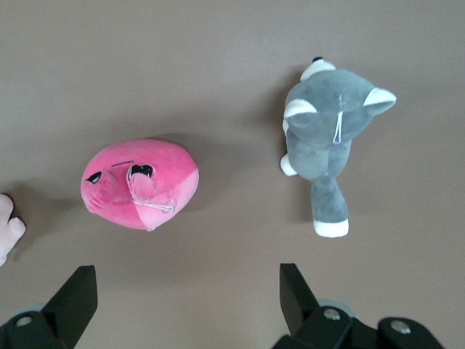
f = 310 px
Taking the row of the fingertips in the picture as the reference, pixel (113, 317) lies below it.
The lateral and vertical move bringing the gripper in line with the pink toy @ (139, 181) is 0.08m to the left and 0.00m up.
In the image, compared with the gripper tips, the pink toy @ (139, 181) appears higher.
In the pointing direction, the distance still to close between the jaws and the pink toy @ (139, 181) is 0.23m.
